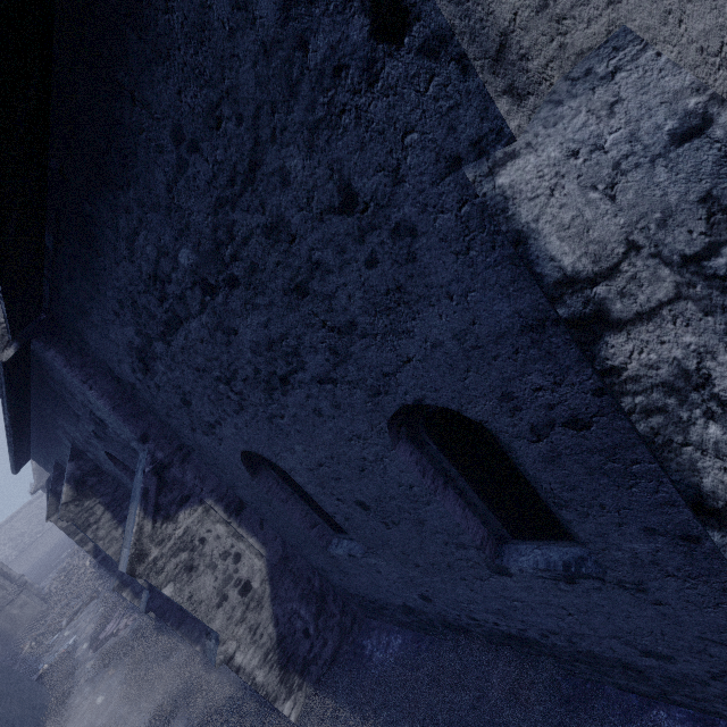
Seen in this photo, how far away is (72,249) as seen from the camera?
12.0ft

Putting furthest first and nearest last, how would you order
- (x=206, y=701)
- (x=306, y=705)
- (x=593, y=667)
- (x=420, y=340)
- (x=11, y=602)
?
1. (x=11, y=602)
2. (x=206, y=701)
3. (x=306, y=705)
4. (x=593, y=667)
5. (x=420, y=340)

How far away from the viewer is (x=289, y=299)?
264cm

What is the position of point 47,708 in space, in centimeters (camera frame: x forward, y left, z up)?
(1220, 1062, -1157)

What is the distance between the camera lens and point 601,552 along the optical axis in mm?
2717

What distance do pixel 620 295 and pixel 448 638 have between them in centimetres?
551

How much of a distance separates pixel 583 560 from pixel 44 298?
6.73 metres

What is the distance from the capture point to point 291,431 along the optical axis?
12.5 ft

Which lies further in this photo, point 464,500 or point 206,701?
point 206,701

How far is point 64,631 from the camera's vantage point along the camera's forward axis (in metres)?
19.0

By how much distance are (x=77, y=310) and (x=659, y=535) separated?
613 cm

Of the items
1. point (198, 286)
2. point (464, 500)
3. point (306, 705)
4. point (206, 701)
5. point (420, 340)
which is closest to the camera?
point (420, 340)

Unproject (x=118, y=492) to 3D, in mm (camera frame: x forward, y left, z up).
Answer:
(8555, 5761, -3034)

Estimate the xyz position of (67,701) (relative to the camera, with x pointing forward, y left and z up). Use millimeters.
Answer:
(12195, 9928, -11338)

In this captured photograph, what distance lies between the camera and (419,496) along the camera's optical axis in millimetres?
3428

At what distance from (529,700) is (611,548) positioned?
3005mm

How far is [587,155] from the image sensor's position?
50.8 inches

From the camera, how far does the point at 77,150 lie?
2.73 m

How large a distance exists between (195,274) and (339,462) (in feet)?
7.29

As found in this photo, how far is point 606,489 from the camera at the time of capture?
2334 mm

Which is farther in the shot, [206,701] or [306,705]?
[206,701]

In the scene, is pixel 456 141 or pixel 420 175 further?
pixel 420 175

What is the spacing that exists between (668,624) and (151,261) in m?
5.16
